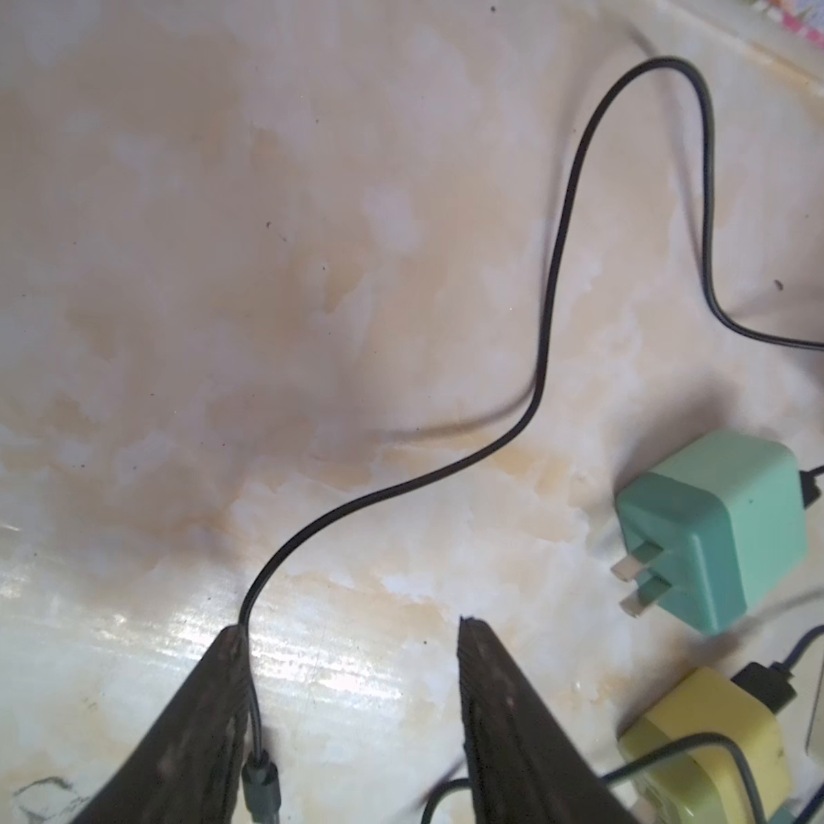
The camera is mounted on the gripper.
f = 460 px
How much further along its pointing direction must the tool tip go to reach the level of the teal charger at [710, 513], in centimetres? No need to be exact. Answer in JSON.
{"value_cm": 4}
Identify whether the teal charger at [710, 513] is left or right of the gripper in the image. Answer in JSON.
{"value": "right"}
